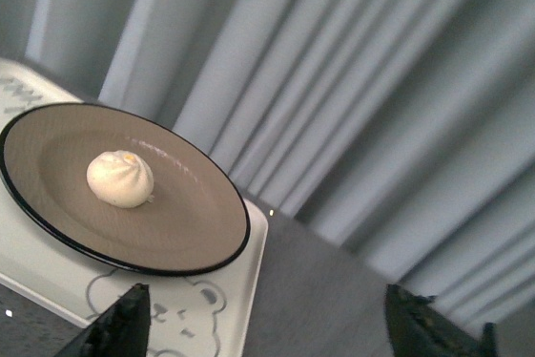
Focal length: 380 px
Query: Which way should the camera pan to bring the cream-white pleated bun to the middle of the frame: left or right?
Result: left
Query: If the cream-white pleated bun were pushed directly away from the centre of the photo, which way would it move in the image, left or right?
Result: left
